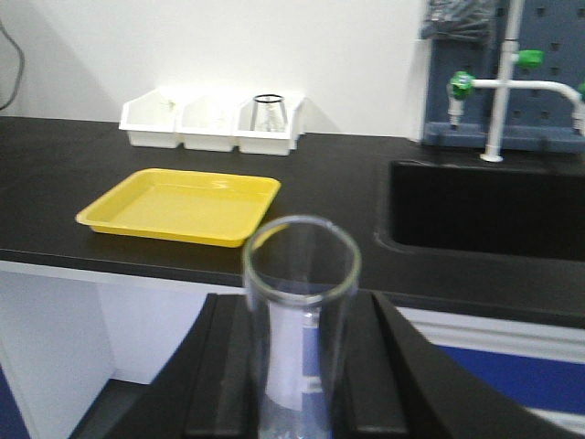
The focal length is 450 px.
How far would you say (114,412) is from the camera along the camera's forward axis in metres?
1.398

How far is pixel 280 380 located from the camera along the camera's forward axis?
0.332ft

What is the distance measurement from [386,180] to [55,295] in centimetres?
85.5

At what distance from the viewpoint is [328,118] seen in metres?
1.355

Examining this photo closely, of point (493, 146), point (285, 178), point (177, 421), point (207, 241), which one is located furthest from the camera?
point (493, 146)

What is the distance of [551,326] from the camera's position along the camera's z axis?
65.4 centimetres

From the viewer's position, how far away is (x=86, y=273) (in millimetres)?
767

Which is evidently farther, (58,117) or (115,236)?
(58,117)

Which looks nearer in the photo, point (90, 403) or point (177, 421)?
point (177, 421)

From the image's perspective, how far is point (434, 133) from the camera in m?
1.208

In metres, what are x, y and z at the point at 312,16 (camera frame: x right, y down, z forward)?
(0.054, -0.513, 1.240)

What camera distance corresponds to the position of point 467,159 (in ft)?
3.783

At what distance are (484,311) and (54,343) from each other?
103.0 cm

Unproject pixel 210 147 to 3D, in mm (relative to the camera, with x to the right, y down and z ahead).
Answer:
(-223, -155, 1232)

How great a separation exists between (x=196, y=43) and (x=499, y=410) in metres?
1.391

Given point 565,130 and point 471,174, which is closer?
point 471,174

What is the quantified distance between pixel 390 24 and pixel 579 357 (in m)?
0.900

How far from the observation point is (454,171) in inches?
44.06

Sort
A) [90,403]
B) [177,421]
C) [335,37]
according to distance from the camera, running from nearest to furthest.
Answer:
[177,421]
[335,37]
[90,403]

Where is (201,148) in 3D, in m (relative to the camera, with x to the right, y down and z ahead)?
(-0.250, -0.154, 1.241)

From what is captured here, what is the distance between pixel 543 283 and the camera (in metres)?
0.689

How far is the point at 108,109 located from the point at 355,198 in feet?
3.097

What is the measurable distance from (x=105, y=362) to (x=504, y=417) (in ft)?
5.041
